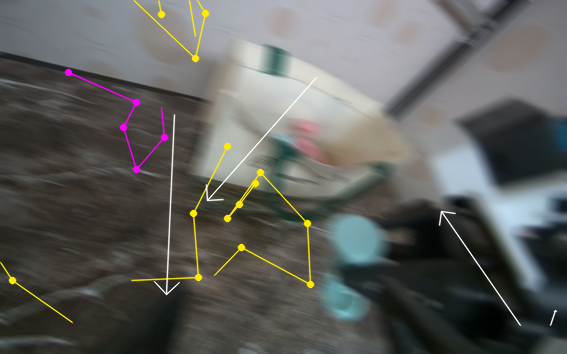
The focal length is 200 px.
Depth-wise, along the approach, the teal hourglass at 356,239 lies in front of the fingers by 6.2 centimetres.
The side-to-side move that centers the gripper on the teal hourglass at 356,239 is 6.2 centimetres to the right.
